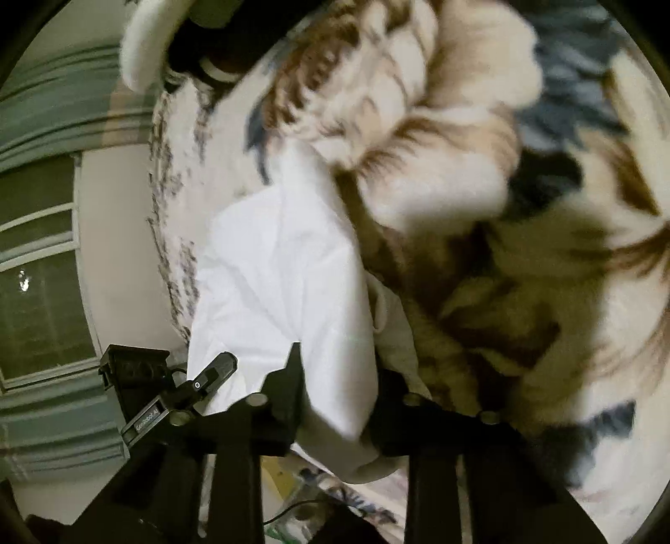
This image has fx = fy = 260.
Q: distance camera the blanket near (x=523, y=273)
Use mm. Don't guess: give "NOT_FOUND" if it isn't shown.
A: Approximately 71 millimeters
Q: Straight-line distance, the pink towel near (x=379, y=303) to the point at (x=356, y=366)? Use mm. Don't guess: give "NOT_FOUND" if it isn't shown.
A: NOT_FOUND
Q: Guess how far the point at (x=310, y=182) is from the lens. Use mm.
A: Approximately 100 millimeters
Q: I want to know how far the point at (x=444, y=447) is from the camera. Use mm.
A: Approximately 55 millimeters
